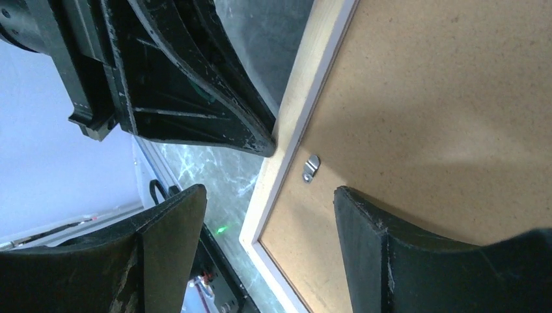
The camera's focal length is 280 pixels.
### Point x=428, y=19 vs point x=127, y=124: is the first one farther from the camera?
No

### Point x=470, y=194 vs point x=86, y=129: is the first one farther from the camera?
No

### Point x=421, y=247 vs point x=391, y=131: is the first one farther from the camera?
No

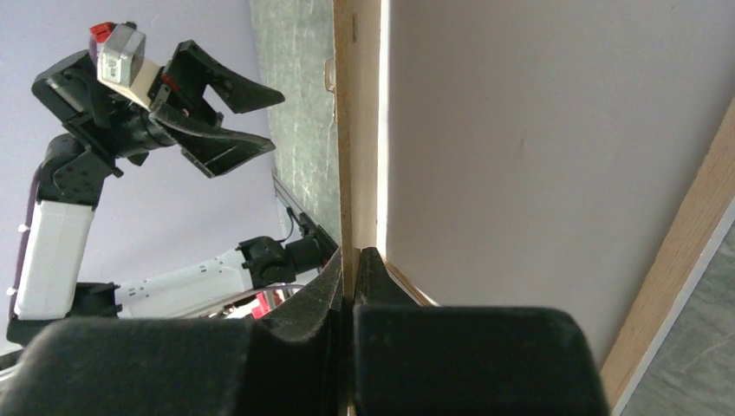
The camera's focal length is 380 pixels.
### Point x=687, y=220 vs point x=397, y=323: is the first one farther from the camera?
Yes

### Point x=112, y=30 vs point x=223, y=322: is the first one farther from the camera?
Yes

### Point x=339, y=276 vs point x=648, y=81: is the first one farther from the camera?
No

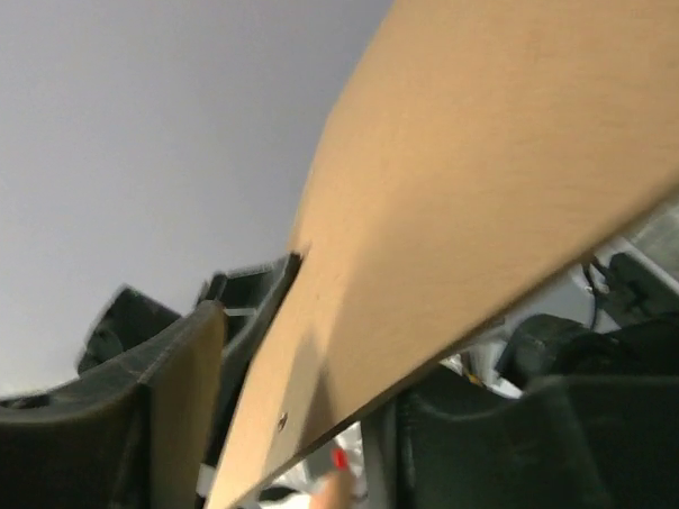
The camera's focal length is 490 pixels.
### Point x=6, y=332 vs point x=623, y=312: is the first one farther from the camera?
Yes

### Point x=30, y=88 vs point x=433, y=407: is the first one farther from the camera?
Yes

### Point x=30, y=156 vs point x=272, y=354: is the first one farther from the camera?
Yes

